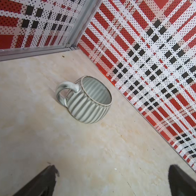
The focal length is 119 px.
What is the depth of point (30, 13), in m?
0.298
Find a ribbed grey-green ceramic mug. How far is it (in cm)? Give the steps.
Pixel: (90, 102)
Edge pixels: (70, 82), (104, 116)
Span in the image = √((104 - 70)² + (116 - 82)²) = 48 px
Actual span ≈ 9.9 cm
Distance = focal length × actual span / span in the image = 119 × 9.9 / 48 = 24.5 cm
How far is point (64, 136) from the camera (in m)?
0.236
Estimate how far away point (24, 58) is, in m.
0.279
